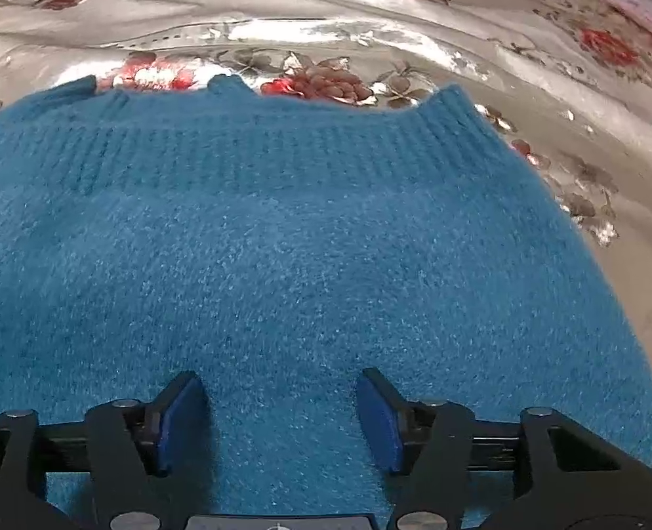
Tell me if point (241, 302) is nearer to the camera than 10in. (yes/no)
Yes.
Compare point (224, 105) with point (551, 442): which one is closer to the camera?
I'd say point (551, 442).
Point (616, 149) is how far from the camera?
Depth: 13.2in.
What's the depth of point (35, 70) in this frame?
13.1in from the camera.
